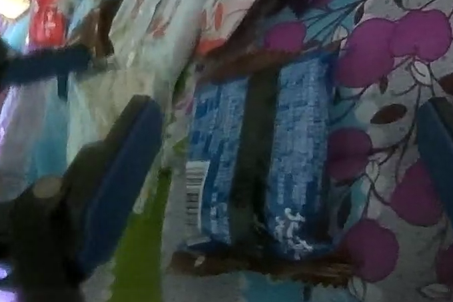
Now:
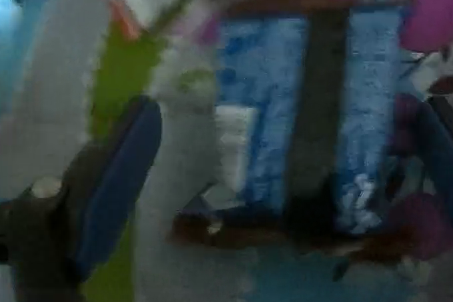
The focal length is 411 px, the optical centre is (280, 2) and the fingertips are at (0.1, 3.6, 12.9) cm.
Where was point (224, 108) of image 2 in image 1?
[191, 163]
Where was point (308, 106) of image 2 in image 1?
[246, 154]
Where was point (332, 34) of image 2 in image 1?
[266, 88]
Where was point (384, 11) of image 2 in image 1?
[310, 59]
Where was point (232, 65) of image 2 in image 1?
[198, 127]
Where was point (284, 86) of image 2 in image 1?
[231, 139]
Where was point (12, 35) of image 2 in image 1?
[63, 131]
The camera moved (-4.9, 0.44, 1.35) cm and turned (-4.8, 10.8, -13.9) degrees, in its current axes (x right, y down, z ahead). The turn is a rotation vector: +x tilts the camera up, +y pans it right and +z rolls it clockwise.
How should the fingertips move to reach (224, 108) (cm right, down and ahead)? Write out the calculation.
In image 1: (191, 163)
Lens distortion: noticeable, but triangulation still works here
Corrected for the turn = (191, 163) rotated by (4.8, -10.8, 13.9) degrees = (75, 98)
Shift in x = 75 - 224 = -149 px
Pixels from centre = 75 - 280 = -205 px
Depth = (focal length * move right - pixels from centre * move ahead) / shift = (411 * (-4.9) - (-205) * 1.35) / (-149) = (-2013.9 - (-276.75)) / (-149) = -1737.15 / (-149) = 11.7 cm
Right of the camera = (x - centre x) * depth / focal length = (224 - 280) * 11.7 / 411 = -1.6 cm
Down from the camera = (y - centre y) * depth / focal length = (108 - 2) * 11.7 / 411 = 3.0 cm
From the fingertips = (right, down, depth) - fingertips = (-1.6, 3.0, 11.7) - (0.1, 3.6, 12.9) = (-1.7, -0.6, -1.2) cm
Would closing now pinch that exact spot? yes
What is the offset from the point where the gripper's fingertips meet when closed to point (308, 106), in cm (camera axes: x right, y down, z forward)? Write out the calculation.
In image 1: (246, 154)
Lens distortion: small
Corrected for the turn = (246, 154) rotated by (4.8, -10.8, 13.9) degrees = (136, 100)
Shift in x = 136 - 308 = -172 px
Pixels from centre = 136 - 280 = -144 px
Depth = (focal length * move right - pixels from centre * move ahead) / shift = (411 * (-4.9) - (-144) * 1.35) / (-172) = (-2013.9 - (-194.4)) / (-172) = -1819.5 / (-172) = 10.6 cm
Right of the camera = (x - centre x) * depth / focal length = (308 - 280) * 10.6 / 411 = 0.7 cm
Down from the camera = (y - centre y) * depth / focal length = (106 - 2) * 10.6 / 411 = 2.7 cm
From the fingertips = (right, down, depth) - fingertips = (0.7, 2.7, 10.6) - (0.1, 3.6, 12.9) = (0.6, -0.9, -2.3) cm
Would closing now pinch that exact spot? maybe
